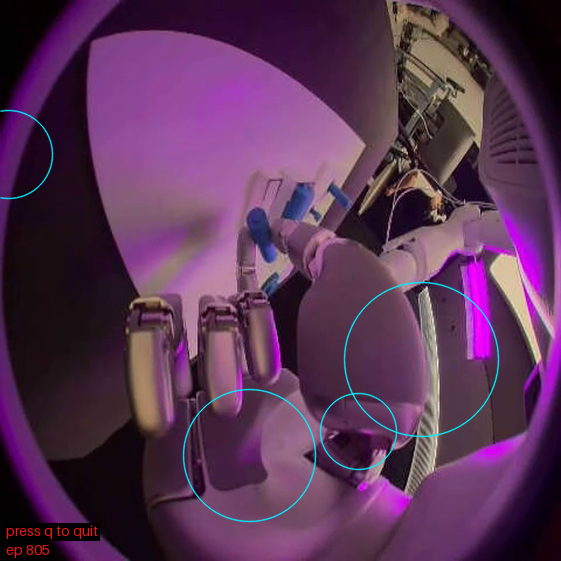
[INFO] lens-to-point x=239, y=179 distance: 113 mm.
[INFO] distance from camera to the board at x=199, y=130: 65 mm.
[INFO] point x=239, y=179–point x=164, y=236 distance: 66 mm.
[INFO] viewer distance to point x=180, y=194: 83 mm.
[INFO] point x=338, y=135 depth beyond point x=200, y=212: 61 mm.
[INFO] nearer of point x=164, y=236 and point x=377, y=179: Point x=164, y=236.
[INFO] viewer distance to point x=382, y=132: 280 mm.
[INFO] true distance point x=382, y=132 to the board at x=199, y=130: 448 mm.
